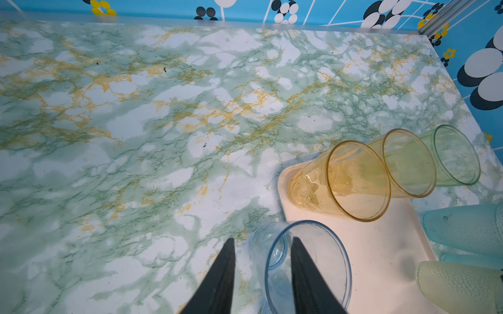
Would the tall blue tumbler near (467, 228) sit on the left once the photo is rotated through 180 degrees?
Answer: Yes
Would you be wrong to say the tray near (386, 245) is in neither the centre nor the right of the picture?
Answer: Yes
